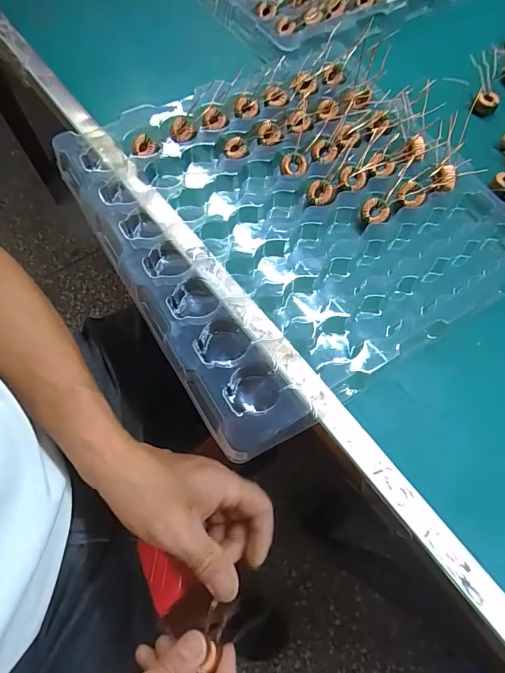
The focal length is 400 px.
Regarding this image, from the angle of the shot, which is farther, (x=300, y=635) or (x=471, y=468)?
(x=300, y=635)

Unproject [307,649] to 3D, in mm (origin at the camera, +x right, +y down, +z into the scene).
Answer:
(108, 618, 793)

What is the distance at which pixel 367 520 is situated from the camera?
33.16 inches

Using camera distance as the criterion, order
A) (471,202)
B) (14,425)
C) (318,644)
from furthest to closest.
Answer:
(318,644) > (471,202) > (14,425)

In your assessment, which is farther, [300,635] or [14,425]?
[300,635]

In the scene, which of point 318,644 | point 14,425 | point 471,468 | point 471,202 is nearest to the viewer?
point 471,468

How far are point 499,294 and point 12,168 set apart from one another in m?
1.443

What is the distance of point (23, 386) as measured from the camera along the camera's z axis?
1.007ft

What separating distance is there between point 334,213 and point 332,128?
8.9cm

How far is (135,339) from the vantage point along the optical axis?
486mm

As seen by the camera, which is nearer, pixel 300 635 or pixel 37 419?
pixel 37 419

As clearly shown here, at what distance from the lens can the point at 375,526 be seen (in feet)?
2.756

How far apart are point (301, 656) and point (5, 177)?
1.509 m

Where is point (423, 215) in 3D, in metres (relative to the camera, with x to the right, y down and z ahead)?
(0.138, -0.097, 0.325)

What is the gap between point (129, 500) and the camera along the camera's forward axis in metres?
0.277

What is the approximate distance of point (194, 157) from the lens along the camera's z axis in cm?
33.7

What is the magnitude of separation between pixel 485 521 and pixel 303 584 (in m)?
0.716

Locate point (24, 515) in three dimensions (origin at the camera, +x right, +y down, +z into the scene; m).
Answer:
(-0.154, 0.121, 0.271)

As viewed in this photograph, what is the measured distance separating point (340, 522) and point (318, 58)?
0.818 m

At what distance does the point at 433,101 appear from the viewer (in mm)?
352

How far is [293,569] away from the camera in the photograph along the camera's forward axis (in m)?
0.844

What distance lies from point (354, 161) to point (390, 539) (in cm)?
78.5

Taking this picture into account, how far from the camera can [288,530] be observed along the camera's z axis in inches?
34.03
